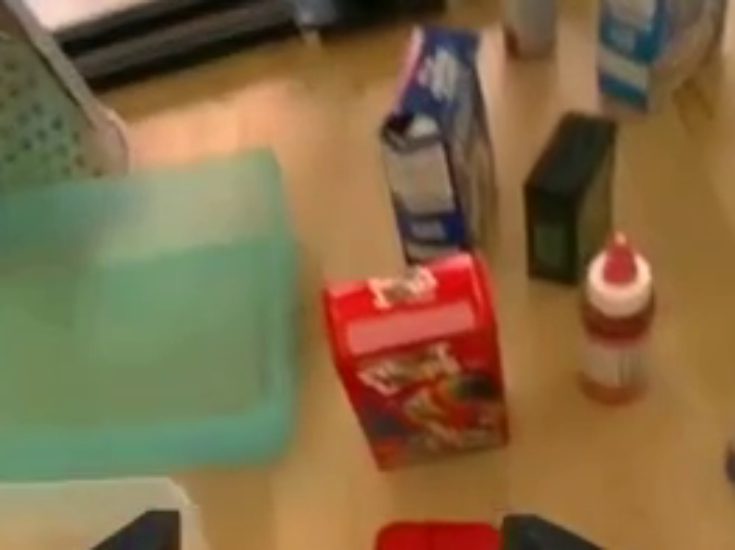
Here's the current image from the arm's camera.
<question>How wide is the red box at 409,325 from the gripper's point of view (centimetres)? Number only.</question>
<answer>7.0</answer>
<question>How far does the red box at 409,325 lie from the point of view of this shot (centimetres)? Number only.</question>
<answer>39.7</answer>
